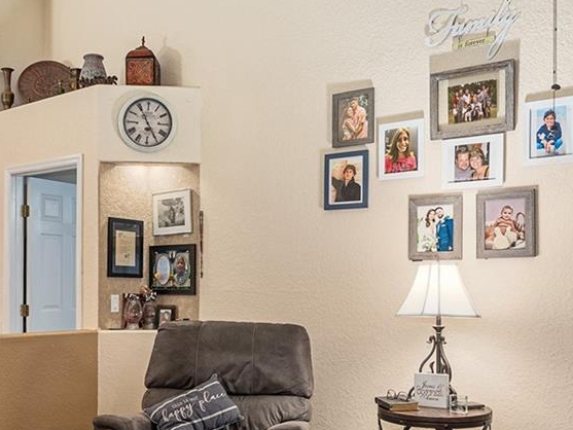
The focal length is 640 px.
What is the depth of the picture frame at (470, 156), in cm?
319.5
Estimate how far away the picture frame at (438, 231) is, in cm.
334.1
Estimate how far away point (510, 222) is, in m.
3.118
